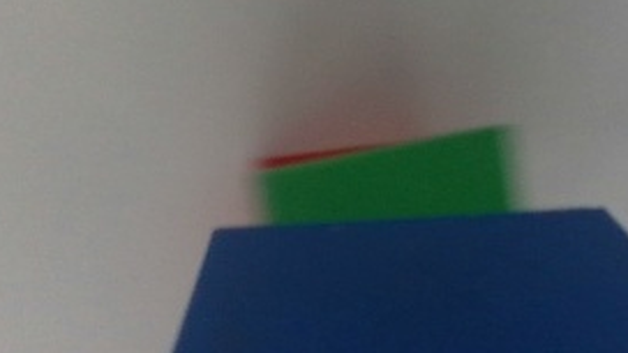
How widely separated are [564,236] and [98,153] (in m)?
0.177

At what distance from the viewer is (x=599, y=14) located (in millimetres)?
303

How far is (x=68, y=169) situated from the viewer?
29.2cm

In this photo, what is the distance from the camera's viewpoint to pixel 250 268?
12.9 centimetres

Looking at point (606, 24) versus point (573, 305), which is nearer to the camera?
point (573, 305)

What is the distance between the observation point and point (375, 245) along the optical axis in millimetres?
139

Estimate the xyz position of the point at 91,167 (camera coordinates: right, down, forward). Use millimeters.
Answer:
(-61, -2, 293)

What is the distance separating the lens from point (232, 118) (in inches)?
11.62

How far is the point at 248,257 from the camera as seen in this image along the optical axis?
0.133 meters

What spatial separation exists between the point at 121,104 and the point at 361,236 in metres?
0.163

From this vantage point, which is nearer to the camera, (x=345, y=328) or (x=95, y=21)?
(x=345, y=328)

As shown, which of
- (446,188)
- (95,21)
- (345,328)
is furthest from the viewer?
(95,21)

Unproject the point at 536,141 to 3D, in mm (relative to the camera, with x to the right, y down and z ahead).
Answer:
(65, -10, 301)

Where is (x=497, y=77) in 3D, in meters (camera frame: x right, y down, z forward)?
(0.053, -0.029, 0.300)

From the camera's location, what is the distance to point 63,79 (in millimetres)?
290

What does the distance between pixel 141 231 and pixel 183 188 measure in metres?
0.017

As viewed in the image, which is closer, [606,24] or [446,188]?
[446,188]

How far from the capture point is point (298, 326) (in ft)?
0.358

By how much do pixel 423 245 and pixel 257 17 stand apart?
6.56 inches

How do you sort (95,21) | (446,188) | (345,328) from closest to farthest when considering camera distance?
(345,328)
(446,188)
(95,21)

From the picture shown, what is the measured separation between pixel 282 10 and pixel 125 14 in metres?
0.042

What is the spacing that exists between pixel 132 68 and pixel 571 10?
0.126m

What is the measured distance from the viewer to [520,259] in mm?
132
